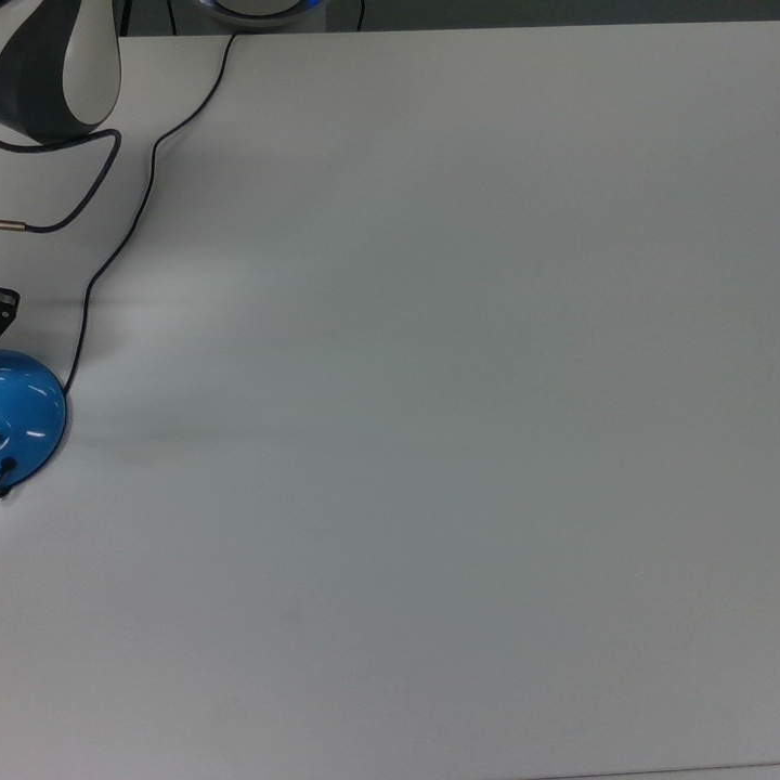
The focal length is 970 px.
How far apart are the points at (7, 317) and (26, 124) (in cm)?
18.7
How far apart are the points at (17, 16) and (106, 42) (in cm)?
6.0
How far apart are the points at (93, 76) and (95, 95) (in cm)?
1.4
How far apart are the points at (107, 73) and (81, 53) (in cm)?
2.7
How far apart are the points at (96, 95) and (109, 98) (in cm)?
1.6
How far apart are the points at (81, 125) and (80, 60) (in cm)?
4.7
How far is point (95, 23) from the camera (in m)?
0.664
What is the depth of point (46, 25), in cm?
64.2
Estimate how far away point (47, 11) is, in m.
0.645
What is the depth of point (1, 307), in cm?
79.7
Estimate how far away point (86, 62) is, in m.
0.660
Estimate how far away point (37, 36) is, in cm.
64.2
